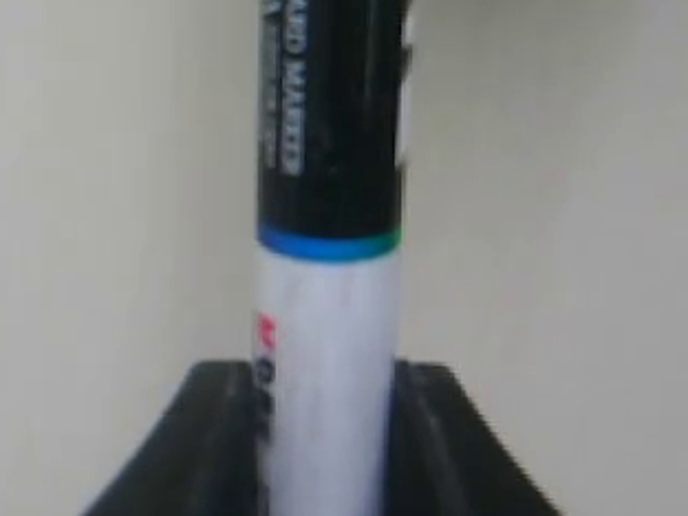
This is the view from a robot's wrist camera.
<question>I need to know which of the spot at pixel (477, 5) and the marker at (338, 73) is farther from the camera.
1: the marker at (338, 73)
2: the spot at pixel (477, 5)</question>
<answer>2: the spot at pixel (477, 5)</answer>
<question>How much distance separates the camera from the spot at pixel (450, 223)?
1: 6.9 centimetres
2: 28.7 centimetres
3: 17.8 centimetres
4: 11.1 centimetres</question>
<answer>3: 17.8 centimetres</answer>
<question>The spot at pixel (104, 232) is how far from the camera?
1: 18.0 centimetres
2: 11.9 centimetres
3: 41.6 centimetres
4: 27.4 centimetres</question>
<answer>1: 18.0 centimetres</answer>
